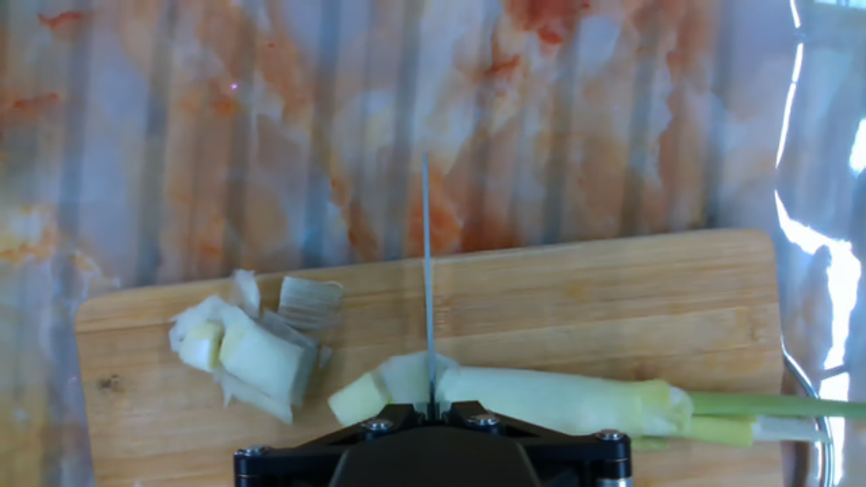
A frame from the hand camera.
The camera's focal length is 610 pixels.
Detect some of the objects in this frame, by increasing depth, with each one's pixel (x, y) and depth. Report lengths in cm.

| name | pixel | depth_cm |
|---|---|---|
| cut white onion piece | [199, 349] | 27.5 |
| cut white onion piece | [279, 368] | 27.7 |
| cut white onion piece | [211, 309] | 27.7 |
| cut white onion piece | [245, 291] | 28.3 |
| cut white onion piece | [364, 398] | 28.4 |
| cut white onion piece | [563, 403] | 28.6 |
| cut white onion piece | [233, 387] | 28.7 |
| cut white onion piece | [405, 378] | 29.0 |
| cut white onion piece | [306, 305] | 29.1 |
| wooden cutting board | [698, 310] | 30.1 |

